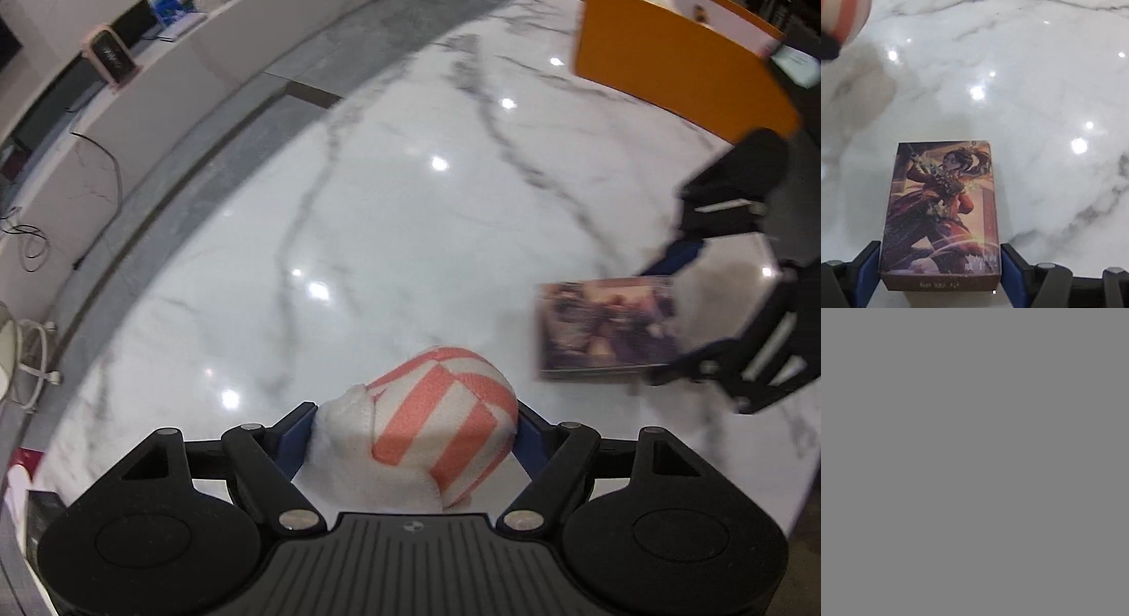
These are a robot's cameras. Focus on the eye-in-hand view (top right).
Input: Identify the one closer to the camera: the illustrated box at (942, 211) or pixel (841, 117).
Output: the illustrated box at (942, 211)
Input: Relative to the camera, is pixel (979, 94) nearer than pixel (1090, 267)?
Output: no
Input: Does the camera see pixel (1070, 95) at a greater distance than pixel (1075, 12)?
Output: no
Input: What's the camera depth reading for pixel (969, 72)? Answer in cm. A rough figure will do. Don't use digits.
Output: twenty-five centimetres
Input: Give me the depth of pixel (843, 83). Answer in cm. A rough figure will do. Don't use digits.
Output: twenty-five centimetres
